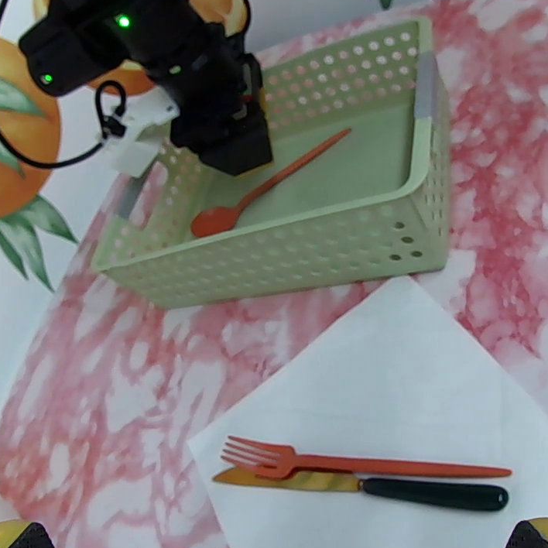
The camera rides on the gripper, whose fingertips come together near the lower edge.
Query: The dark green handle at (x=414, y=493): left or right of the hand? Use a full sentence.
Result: With respect to the fingers, the dark green handle at (x=414, y=493) is located on the right.
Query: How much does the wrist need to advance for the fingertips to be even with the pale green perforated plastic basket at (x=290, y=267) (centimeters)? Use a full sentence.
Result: The forward offset of the pale green perforated plastic basket at (x=290, y=267) from the gripper's fingertips along the gripper's axis is 27.2 cm.
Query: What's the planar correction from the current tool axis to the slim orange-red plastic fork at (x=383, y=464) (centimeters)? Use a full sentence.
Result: The sideways and vertical offset from the gripper's axis to the slim orange-red plastic fork at (x=383, y=464) is 7.1 cm to the right and 12.5 cm down.
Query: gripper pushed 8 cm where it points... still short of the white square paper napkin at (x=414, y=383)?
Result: Yes
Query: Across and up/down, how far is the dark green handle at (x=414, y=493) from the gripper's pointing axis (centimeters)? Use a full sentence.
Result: The sideways and vertical offset from the gripper's axis to the dark green handle at (x=414, y=493) is 8.3 cm to the right and 12.4 cm down.
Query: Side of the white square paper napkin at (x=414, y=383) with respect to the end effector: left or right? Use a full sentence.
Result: Measured against the claw, the white square paper napkin at (x=414, y=383) lies right.
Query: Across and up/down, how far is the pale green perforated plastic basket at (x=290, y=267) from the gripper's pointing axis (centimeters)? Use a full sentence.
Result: The in-plane displacement from the gripper axis to the pale green perforated plastic basket at (x=290, y=267) amounts to 2.6 cm to the right and 6.2 cm down.
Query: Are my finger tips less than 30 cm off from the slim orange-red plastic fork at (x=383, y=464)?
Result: Yes
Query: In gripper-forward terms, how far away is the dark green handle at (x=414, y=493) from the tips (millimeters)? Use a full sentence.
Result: The fingertips would draw level with the dark green handle at (x=414, y=493) after a forward move of 117 mm.
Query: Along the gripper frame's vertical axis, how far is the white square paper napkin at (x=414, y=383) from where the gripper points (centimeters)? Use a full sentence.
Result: In the gripper's own frame, the vertical correction needed to align with the white square paper napkin at (x=414, y=383) is 9.8 cm down.
